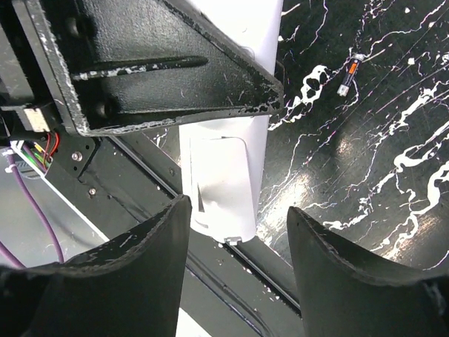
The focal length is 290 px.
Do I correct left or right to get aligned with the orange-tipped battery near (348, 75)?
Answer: right
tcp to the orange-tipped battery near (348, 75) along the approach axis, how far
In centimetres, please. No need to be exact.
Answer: 19 centimetres
